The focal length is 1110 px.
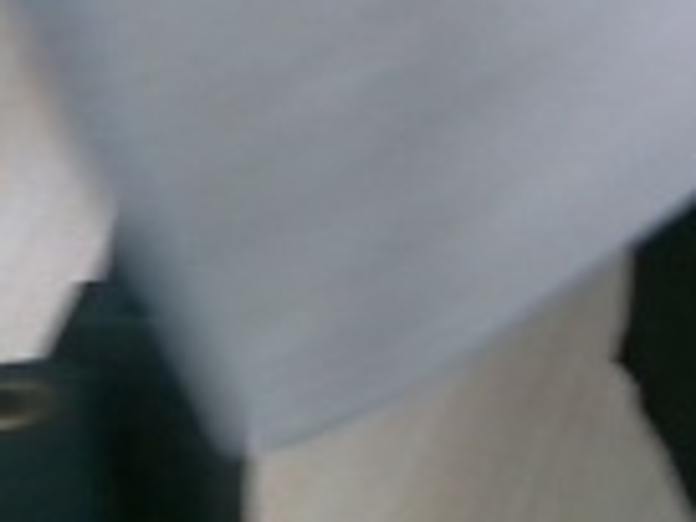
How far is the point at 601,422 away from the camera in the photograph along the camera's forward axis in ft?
0.771

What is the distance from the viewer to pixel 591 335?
0.782ft

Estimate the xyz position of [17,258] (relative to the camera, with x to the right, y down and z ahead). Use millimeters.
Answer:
(-70, -1, 236)

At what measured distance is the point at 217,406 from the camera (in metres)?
0.082

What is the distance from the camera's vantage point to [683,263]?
91mm

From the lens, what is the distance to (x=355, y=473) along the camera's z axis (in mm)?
231

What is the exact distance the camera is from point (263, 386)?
8.3cm

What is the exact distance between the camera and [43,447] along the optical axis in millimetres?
71

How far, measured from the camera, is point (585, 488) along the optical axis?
0.232 m

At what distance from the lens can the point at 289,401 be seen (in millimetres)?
83

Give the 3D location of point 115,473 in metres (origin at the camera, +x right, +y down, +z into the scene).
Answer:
(-0.017, 0.015, 0.082)

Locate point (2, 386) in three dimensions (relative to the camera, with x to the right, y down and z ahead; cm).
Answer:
(-2.4, 0.8, 7.8)
